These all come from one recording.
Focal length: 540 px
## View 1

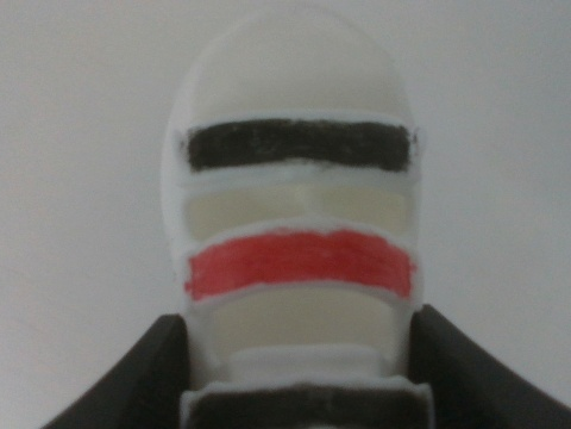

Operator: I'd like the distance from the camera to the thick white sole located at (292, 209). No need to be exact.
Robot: The camera is 10cm from the thick white sole located at (292, 209).
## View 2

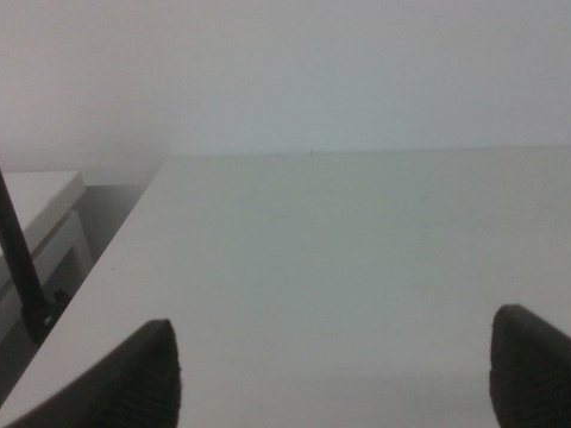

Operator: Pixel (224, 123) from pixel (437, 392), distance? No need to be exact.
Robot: It comes to 43cm.
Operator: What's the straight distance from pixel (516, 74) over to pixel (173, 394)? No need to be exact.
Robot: Estimated: 58cm.
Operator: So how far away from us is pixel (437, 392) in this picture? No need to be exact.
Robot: About 30cm.
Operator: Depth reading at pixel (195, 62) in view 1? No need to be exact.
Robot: Estimated at 25cm.
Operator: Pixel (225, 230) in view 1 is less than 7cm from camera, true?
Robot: No.
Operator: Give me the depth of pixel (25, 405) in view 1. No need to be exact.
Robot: 25cm from the camera.
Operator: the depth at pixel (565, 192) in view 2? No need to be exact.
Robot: Around 50cm.
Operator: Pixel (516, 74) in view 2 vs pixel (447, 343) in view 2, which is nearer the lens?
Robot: Pixel (447, 343) in view 2 is nearer.
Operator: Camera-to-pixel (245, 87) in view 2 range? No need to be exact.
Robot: The camera is 62cm from pixel (245, 87) in view 2.
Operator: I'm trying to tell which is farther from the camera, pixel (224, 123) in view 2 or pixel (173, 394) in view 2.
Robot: Pixel (224, 123) in view 2 is farther.
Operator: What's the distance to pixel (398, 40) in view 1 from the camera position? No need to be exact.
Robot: Depth: 25cm.
